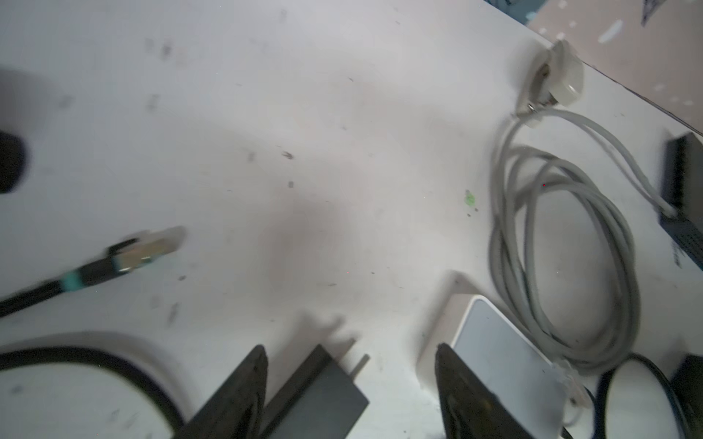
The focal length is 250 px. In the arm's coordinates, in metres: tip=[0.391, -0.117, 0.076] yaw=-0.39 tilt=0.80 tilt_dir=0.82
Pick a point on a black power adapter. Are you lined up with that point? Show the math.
Black power adapter: pixel (323, 395)
Spot straight below the gripper: (311, 330)
Offset right in the picture ≈ 0.001 m
Offset up in the picture ≈ -0.024 m
Picture right, in the arm's axes = (cos(yaw), sin(yaw)) = (cos(-0.39), sin(-0.39)) = (0.925, -0.380)
Picture up, in the arm's axes = (-sin(yaw), cos(yaw)) = (0.380, 0.925)
Move = offset right × picture right + offset up × picture up = 0.001 × (0.925, -0.380) + (-0.024) × (0.380, 0.925) = (-0.008, -0.023) m
Goal = tip + move = (0.391, -0.117) + (-0.008, -0.023) = (0.383, -0.140) m
Length of the move = √((-0.008)² + (-0.023)²) = 0.024 m
Lined up (within 0.02 m)? 0.024 ≥ 0.02, so no
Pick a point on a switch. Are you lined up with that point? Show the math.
Switch: pixel (498, 349)
Spot straight below the gripper: (311, 330)
Offset right in the picture ≈ 0.124 m
Offset up in the picture ≈ -0.015 m
Picture right, in the arm's axes = (cos(yaw), sin(yaw)) = (cos(-0.39), sin(-0.39)) = (0.925, -0.380)
Picture up, in the arm's axes = (-sin(yaw), cos(yaw)) = (0.380, 0.925)
Move = offset right × picture right + offset up × picture up = 0.124 × (0.925, -0.380) + (-0.015) × (0.380, 0.925) = (0.109, -0.061) m
Goal = tip + move = (0.391, -0.117) + (0.109, -0.061) = (0.500, -0.178) m
Length of the move = √(0.109² + (-0.061)²) = 0.125 m
Lined up (within 0.02 m)? 0.125 ≥ 0.02, so no
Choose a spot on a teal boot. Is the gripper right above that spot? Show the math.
Teal boot: pixel (72, 281)
Spot straight below the gripper: (311, 330)
Offset right in the picture ≈ -0.115 m
Offset up in the picture ≈ 0.027 m
Picture right, in the arm's axes = (cos(yaw), sin(yaw)) = (cos(-0.39), sin(-0.39)) = (0.925, -0.380)
Picture up, in the arm's axes = (-sin(yaw), cos(yaw)) = (0.380, 0.925)
Move = offset right × picture right + offset up × picture up = -0.115 × (0.925, -0.380) + 0.027 × (0.380, 0.925) = (-0.096, 0.069) m
Goal = tip + move = (0.391, -0.117) + (-0.096, 0.069) = (0.295, -0.048) m
Length of the move = √((-0.096)² + 0.069²) = 0.118 m
Lined up (within 0.02 m)? 0.118 ≥ 0.02, so no
